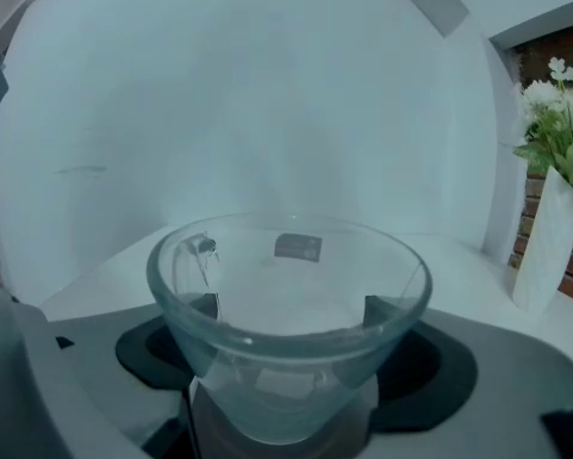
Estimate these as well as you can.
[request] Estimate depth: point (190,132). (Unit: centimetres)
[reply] It's roughly 33.4 centimeters from the lens.
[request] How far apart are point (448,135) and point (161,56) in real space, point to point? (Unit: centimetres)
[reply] It comes to 80.2 centimeters.
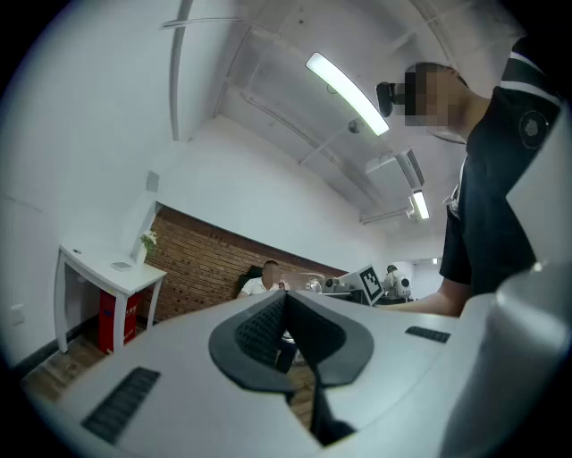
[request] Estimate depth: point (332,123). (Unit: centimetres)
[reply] It's roughly 160.8 centimeters from the lens.
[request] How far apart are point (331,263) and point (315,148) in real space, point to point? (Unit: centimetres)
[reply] It comes to 203.3 centimeters.
